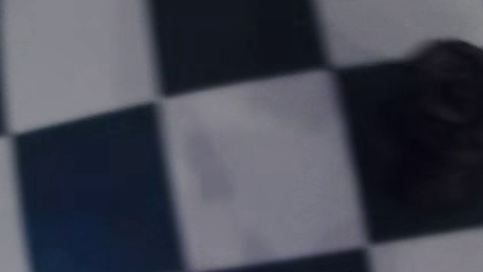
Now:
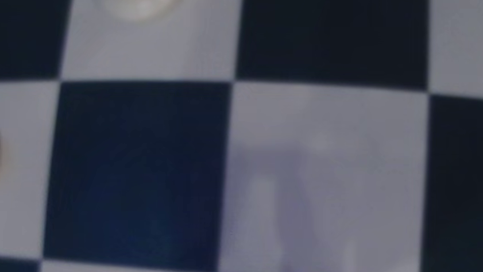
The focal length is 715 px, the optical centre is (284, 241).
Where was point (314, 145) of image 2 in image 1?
out of view
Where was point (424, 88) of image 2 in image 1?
[11, 125]
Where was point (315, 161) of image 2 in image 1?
out of view
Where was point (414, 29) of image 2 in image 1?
[0, 79]
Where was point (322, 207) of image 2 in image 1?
out of view
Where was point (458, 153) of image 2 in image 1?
[41, 169]
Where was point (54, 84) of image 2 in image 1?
out of view
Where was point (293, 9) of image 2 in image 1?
out of view
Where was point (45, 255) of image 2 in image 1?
out of view
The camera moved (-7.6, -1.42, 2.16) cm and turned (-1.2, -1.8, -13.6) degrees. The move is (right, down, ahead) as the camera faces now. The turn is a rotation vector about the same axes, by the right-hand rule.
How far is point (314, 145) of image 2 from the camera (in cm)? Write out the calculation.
Same point in image 1: out of view, so can't triangulate
Depth by eye: about 13.2 cm
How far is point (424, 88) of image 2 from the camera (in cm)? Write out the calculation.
Same point in image 1: (11, 125)
Lens distortion: too large to triangulate
Depth by eye: about 13.0 cm
